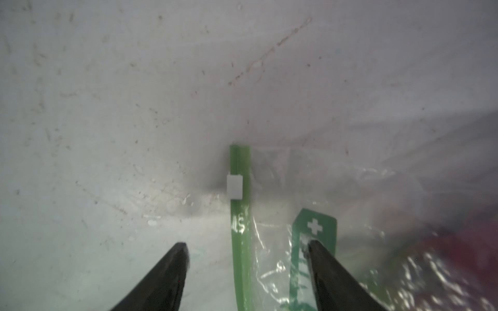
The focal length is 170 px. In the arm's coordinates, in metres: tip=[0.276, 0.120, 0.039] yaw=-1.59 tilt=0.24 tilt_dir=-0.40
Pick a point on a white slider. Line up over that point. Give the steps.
White slider: at (235, 187)
Where the gripper would land: (243, 219)
Error right in the image ≈ -0.005 m
Error up in the image ≈ 0.024 m
Image right, in the arm's axes = (cos(yaw), sin(yaw)) = (cos(-1.59), sin(-1.59)) = (-0.019, -1.000)
Image up, in the arm's axes = (-sin(yaw), cos(yaw)) = (1.000, -0.019)
Move = error right × image right + error up × image up = -0.005 × (-0.019, -1.000) + 0.024 × (1.000, -0.019) = (0.024, 0.005) m
Goal = tip + move = (0.276, 0.120) + (0.024, 0.005) = (0.300, 0.125) m
Distance to move = √(0.024² + 0.005²) = 0.025 m
Lined up already (within 0.02 m)? 0.025 ≥ 0.02, so no
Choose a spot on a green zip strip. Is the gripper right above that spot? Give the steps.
Green zip strip: at (240, 258)
Where the gripper would land: (243, 219)
Error right in the image ≈ -0.002 m
Error up in the image ≈ -0.032 m
Image right, in the arm's axes = (cos(yaw), sin(yaw)) = (cos(-1.59), sin(-1.59)) = (-0.019, -1.000)
Image up, in the arm's axes = (-sin(yaw), cos(yaw)) = (1.000, -0.019)
Move = error right × image right + error up × image up = -0.002 × (-0.019, -1.000) + (-0.032) × (1.000, -0.019) = (-0.032, 0.003) m
Goal = tip + move = (0.276, 0.120) + (-0.032, 0.003) = (0.244, 0.123) m
Distance to move = √((-0.032)² + 0.003²) = 0.032 m
Lined up (within 0.02 m)? 0.032 ≥ 0.02, so no
